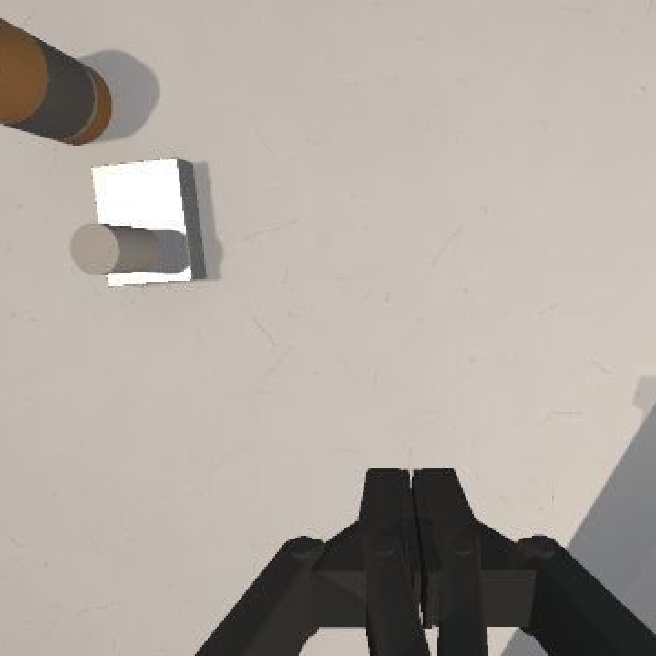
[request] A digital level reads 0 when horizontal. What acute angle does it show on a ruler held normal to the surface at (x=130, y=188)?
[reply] around 90 degrees
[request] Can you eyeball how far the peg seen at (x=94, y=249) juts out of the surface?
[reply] around 4.4 cm
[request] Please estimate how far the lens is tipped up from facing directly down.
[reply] around 12 degrees
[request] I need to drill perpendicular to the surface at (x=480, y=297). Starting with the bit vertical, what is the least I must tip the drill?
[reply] around 0 degrees
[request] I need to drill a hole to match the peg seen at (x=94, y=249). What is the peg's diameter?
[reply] around 2.5 cm
